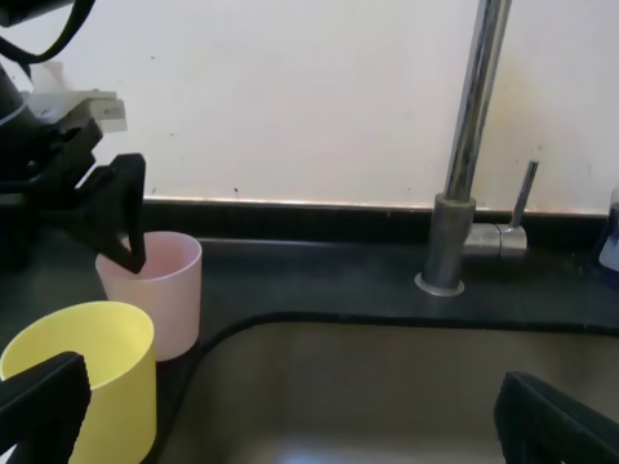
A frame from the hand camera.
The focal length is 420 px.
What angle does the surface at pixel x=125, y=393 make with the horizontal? Approximately 85°
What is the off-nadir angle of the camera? Approximately 63°
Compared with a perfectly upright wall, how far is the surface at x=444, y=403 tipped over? Approximately 5°
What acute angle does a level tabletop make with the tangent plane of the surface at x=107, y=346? Approximately 80°
